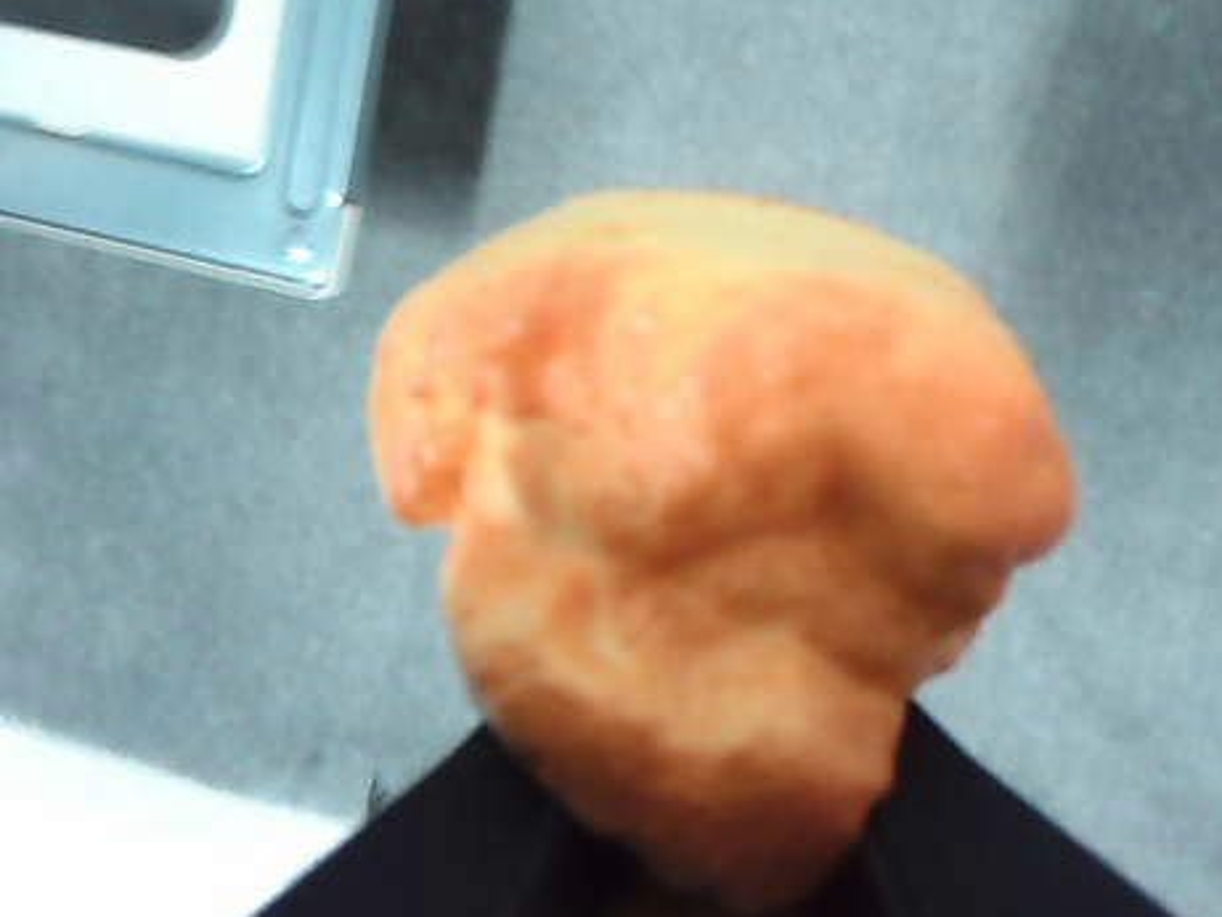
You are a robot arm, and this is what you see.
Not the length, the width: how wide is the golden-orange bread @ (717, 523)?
4.6 centimetres

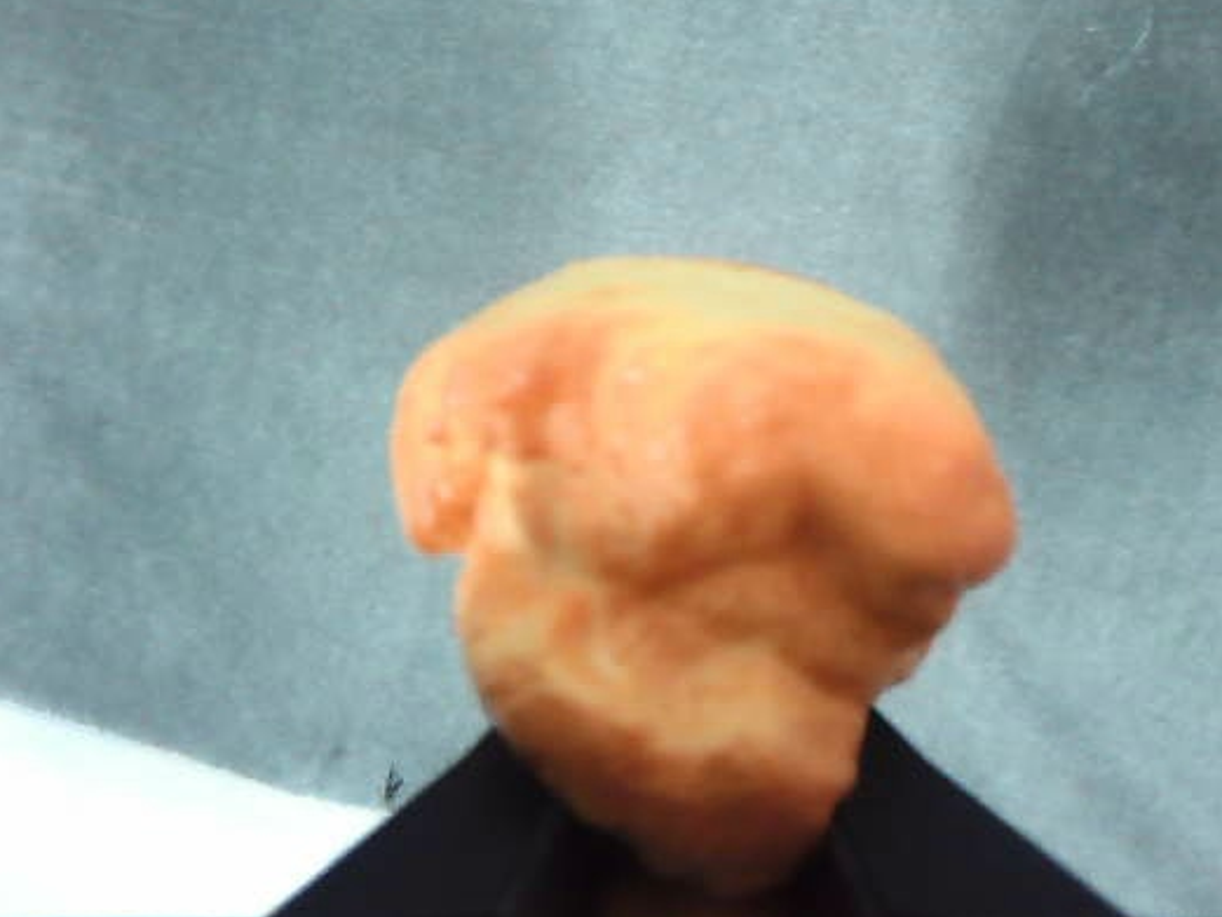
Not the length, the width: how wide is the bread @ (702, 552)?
4.5 centimetres

